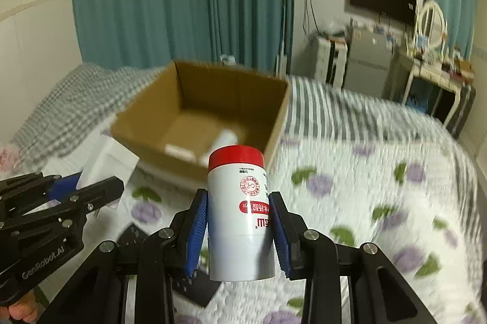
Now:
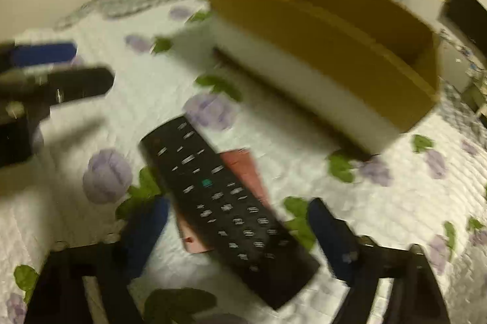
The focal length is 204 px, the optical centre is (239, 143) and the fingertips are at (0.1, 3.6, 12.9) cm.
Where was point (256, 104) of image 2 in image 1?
[170, 201]
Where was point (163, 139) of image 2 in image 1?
[126, 239]
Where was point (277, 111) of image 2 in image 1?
[185, 201]
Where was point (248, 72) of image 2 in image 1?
[159, 179]
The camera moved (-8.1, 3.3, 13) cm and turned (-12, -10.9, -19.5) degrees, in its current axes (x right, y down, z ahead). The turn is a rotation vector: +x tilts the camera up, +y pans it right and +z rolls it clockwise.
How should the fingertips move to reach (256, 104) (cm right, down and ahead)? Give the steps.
Match in image 1: (170, 201)
Lens distortion: too large to triangulate
Depth ~ 19.8 cm
Right of the camera = (x - centre x) * depth / focal length = (256 - 239) * 19.8 / 204 = 1.7 cm
Down from the camera = (y - centre y) * depth / focal length = (104 - 143) * 19.8 / 204 = -3.8 cm
Offset = (right, down, depth) - fingertips = (1.7, -3.8, 19.8) - (0.1, 3.6, 12.9) = (1.6, -7.4, 6.9) cm
Between the fingers? no
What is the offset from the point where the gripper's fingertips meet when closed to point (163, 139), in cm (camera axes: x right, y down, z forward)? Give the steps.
Match in image 1: (126, 239)
Lens distortion: too large to triangulate
Depth ~ 14.3 cm
Right of the camera ~ -5.6 cm
Down from the camera ~ -0.3 cm
Offset = (right, down, depth) - fingertips = (-5.6, -0.3, 14.3) - (0.1, 3.6, 12.9) = (-5.7, -3.9, 1.4) cm
Between the fingers? no
